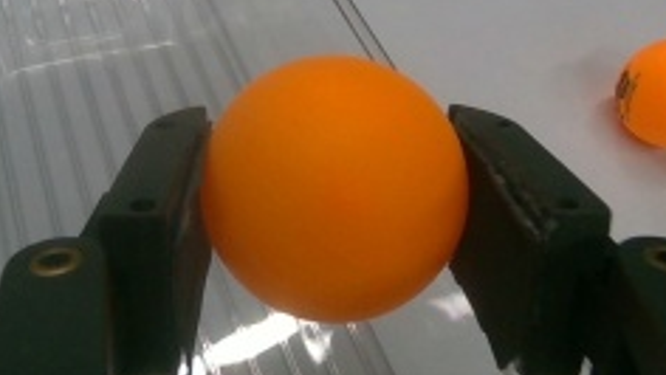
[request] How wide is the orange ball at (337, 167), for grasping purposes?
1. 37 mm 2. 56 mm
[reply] 1. 37 mm
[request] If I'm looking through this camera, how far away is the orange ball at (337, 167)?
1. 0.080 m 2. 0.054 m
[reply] 1. 0.080 m
